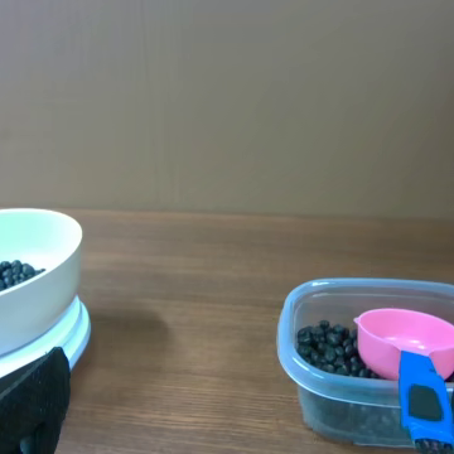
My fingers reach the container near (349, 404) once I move 50 millimetres right, 133 millimetres down and 112 millimetres forward.
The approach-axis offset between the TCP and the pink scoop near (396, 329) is 185 millimetres.
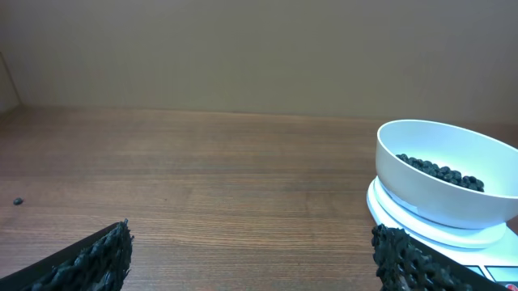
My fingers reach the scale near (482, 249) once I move 236 millimetres right, 147 millimetres down and 129 millimetres forward.
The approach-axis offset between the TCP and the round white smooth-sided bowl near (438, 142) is 264 millimetres.
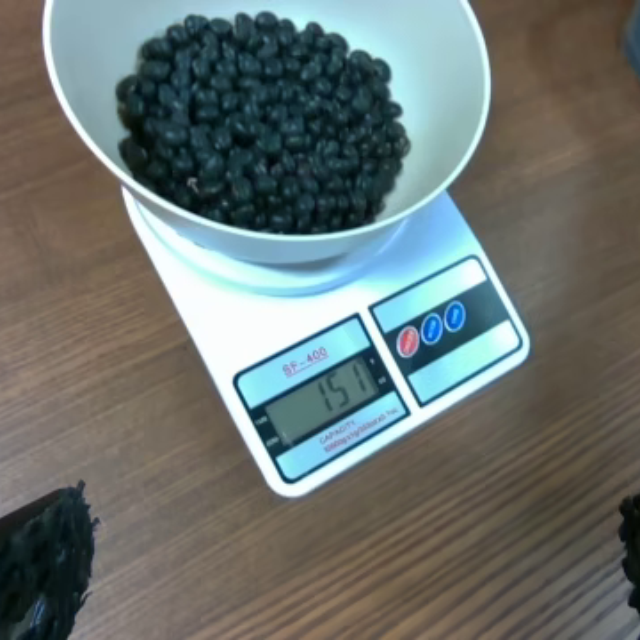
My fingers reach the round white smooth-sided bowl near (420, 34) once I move 22 millimetres right, 74 millimetres up and 230 millimetres forward.
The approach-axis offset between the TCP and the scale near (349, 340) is 172 millimetres.
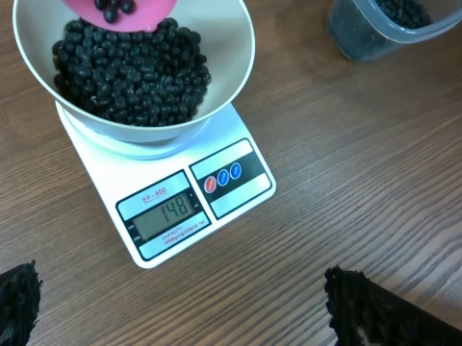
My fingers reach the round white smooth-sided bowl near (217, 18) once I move 22 millimetres right, 74 millimetres up and 230 millimetres forward.
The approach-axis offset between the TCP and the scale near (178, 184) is 172 millimetres.
